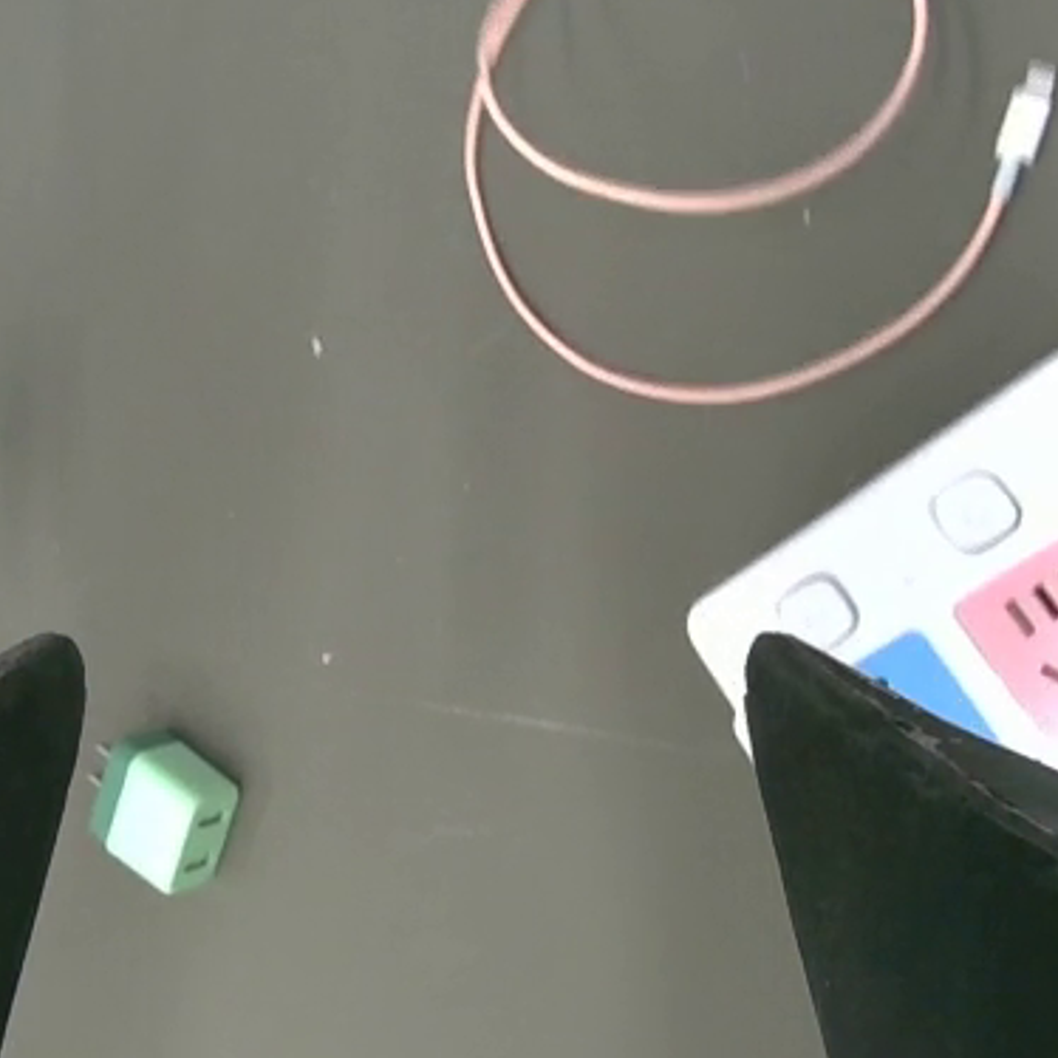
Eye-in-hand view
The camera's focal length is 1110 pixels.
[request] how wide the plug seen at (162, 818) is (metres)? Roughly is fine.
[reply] 0.05 metres
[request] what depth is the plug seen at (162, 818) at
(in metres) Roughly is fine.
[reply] 0.38 metres
